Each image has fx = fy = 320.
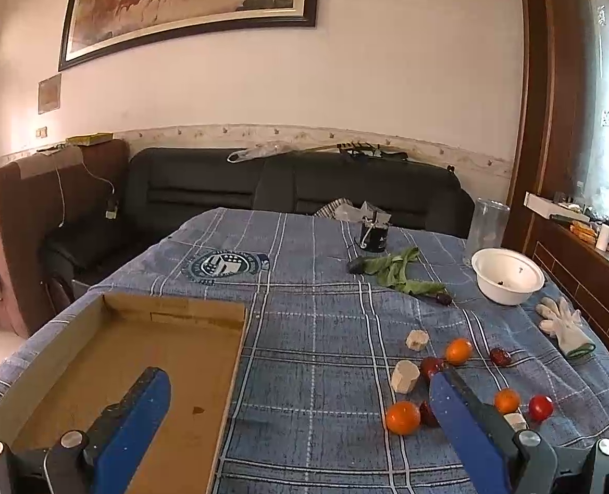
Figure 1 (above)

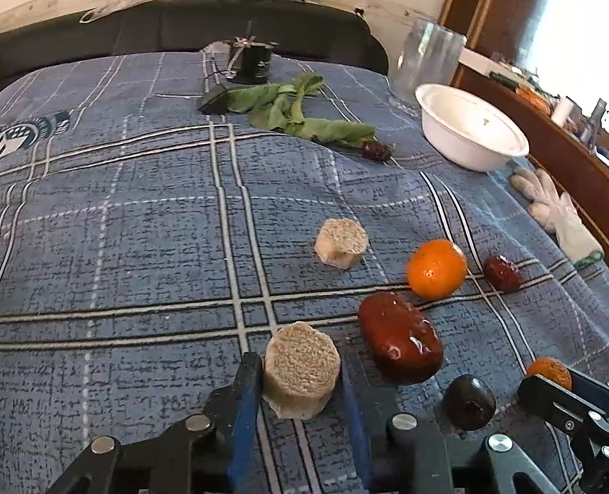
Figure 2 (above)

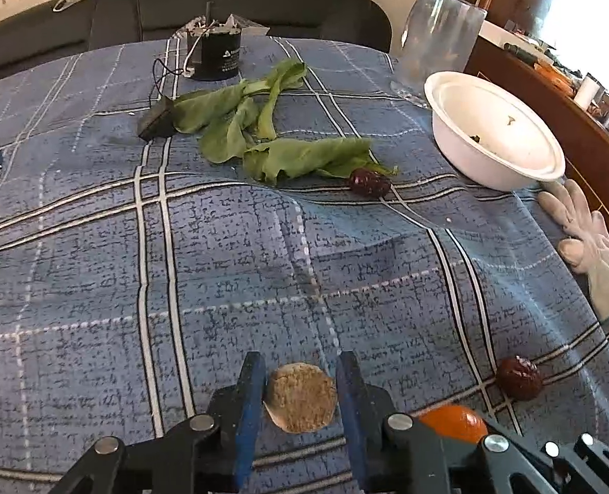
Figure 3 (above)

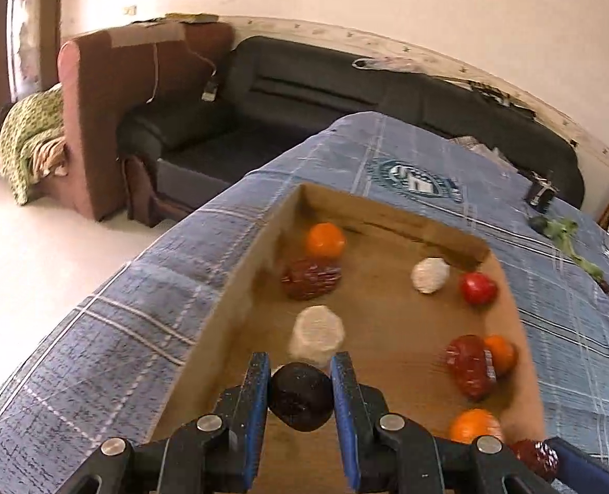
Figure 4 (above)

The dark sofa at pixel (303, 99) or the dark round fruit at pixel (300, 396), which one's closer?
the dark round fruit
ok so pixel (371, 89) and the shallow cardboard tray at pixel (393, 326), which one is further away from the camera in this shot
pixel (371, 89)
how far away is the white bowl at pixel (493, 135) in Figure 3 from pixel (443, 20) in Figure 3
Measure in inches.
roughly 5.6 inches
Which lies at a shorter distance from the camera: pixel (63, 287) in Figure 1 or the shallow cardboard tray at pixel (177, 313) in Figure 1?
the shallow cardboard tray at pixel (177, 313) in Figure 1
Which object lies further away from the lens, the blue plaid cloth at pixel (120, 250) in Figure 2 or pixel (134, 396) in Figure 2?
the blue plaid cloth at pixel (120, 250) in Figure 2
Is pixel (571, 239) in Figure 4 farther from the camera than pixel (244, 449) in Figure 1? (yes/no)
yes
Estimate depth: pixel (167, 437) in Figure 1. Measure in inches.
roughly 8.5 inches
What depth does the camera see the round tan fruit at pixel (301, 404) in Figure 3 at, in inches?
roughly 4.2 inches
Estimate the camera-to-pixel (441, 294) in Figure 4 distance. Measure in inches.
roughly 10.3 inches
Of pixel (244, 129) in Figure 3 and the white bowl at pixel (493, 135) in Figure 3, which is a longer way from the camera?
the white bowl at pixel (493, 135) in Figure 3
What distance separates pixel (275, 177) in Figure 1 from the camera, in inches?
roughly 58.4 inches
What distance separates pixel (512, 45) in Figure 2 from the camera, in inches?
roughly 31.7 inches
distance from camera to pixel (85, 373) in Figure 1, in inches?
roughly 10.4 inches
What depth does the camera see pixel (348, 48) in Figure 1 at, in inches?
roughly 57.4 inches
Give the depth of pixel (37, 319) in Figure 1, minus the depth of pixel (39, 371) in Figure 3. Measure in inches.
42.7 inches
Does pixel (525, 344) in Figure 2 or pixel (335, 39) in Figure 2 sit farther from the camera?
pixel (335, 39) in Figure 2
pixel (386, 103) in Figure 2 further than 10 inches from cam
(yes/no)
yes
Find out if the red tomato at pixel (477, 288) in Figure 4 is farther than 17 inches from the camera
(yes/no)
no
